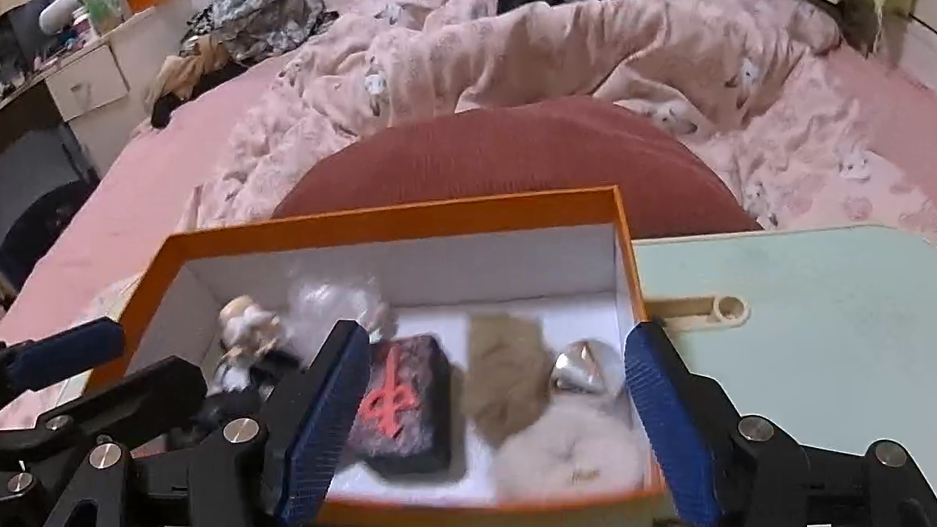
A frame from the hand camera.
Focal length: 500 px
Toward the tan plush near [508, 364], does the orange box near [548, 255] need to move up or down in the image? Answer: Down.
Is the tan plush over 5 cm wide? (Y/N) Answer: N.
